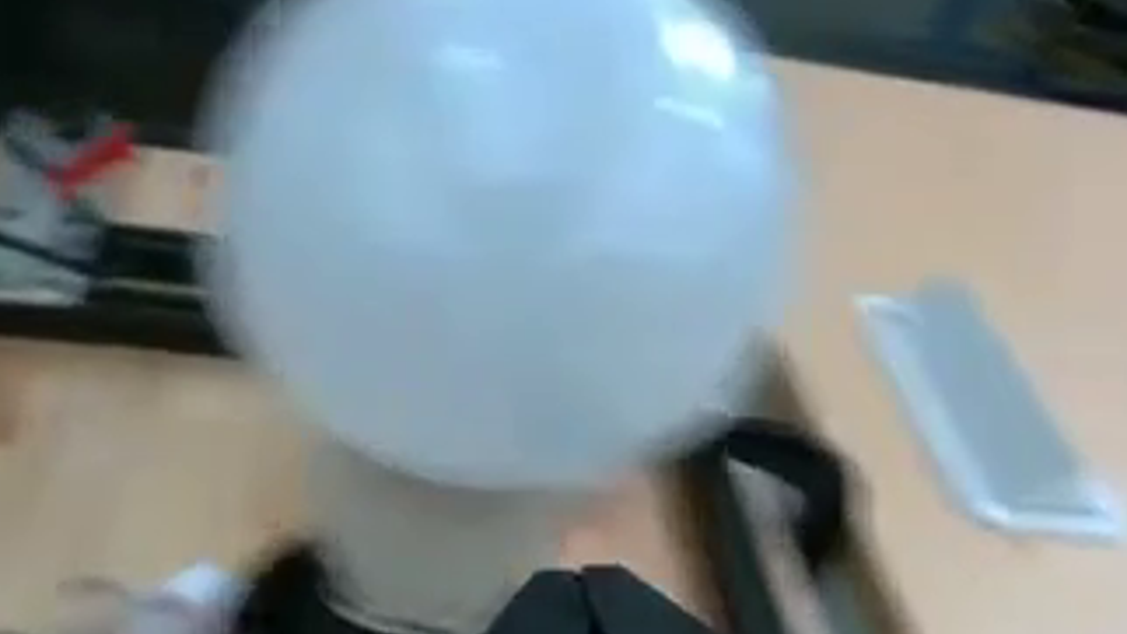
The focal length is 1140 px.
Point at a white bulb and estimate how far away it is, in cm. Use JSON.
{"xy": [498, 253], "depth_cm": 10.3}
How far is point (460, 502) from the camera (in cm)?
12.3
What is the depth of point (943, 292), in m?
0.646
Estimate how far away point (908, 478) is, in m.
0.554
